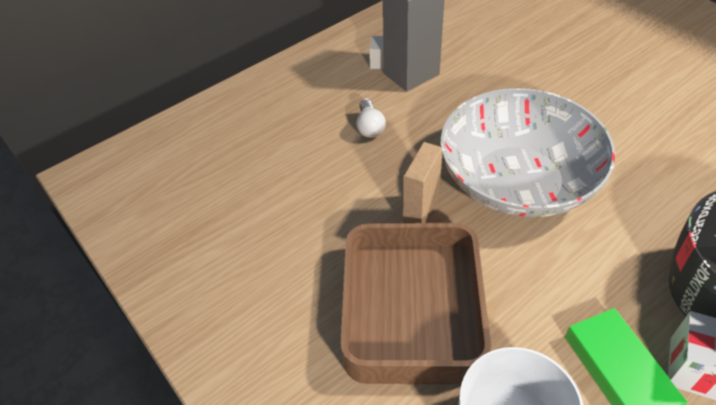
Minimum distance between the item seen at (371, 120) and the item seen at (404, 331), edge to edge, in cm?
15 cm
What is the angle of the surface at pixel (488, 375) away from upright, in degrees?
3 deg
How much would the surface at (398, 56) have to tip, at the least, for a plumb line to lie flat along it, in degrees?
0 deg
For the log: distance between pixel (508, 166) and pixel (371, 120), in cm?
17 cm
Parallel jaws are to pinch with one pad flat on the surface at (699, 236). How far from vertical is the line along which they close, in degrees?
79 deg
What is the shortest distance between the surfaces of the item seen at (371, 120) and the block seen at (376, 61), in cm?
9 cm
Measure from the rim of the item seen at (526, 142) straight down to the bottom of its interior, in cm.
5 cm
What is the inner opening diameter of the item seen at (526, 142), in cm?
18 cm
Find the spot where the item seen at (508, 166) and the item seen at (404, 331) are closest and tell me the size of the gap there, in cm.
3 cm
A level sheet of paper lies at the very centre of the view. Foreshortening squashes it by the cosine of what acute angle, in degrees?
40 deg
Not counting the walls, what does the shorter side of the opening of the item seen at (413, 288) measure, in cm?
12 cm
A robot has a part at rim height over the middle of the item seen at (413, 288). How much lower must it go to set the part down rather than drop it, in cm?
3 cm
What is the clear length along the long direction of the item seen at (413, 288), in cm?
14 cm
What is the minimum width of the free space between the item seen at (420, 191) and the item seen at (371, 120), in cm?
10 cm
